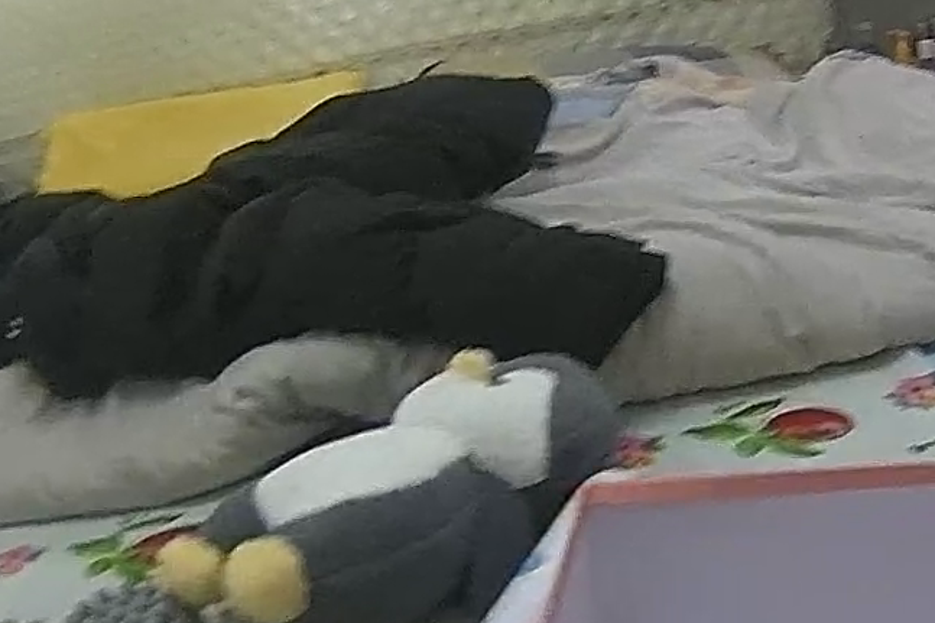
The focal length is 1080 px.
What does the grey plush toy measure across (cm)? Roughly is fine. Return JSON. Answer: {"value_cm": 12}
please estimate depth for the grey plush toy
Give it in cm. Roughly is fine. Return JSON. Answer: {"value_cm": 61}
